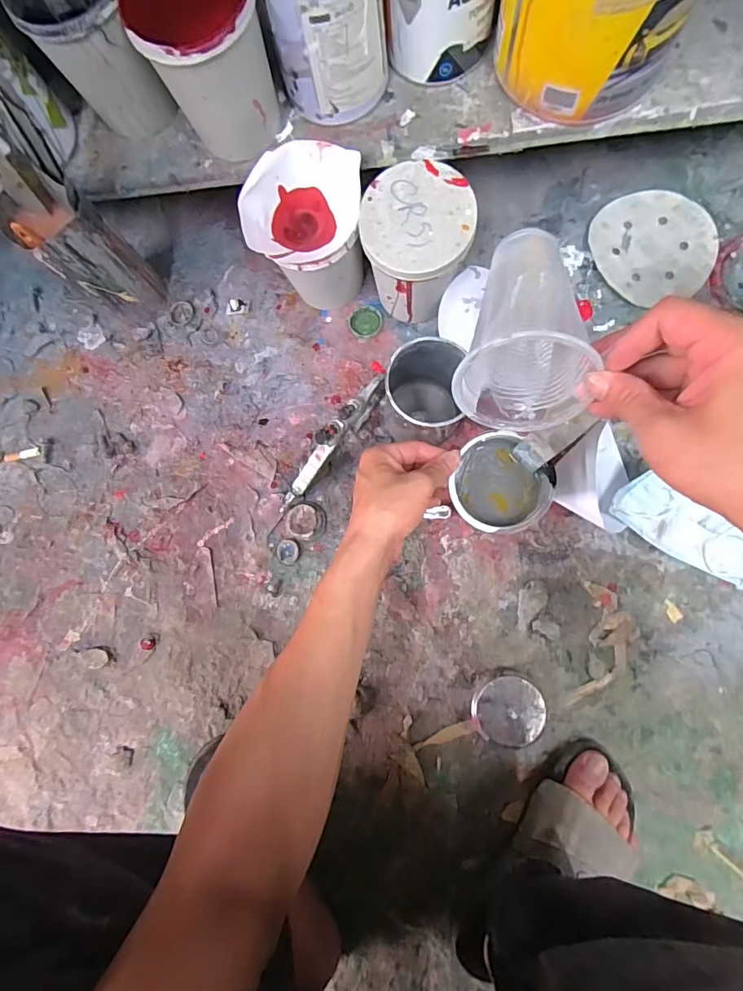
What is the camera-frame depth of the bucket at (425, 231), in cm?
51.7
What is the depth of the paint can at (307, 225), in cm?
52.5
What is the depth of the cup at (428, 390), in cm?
47.2
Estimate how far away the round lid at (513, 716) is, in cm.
51.9
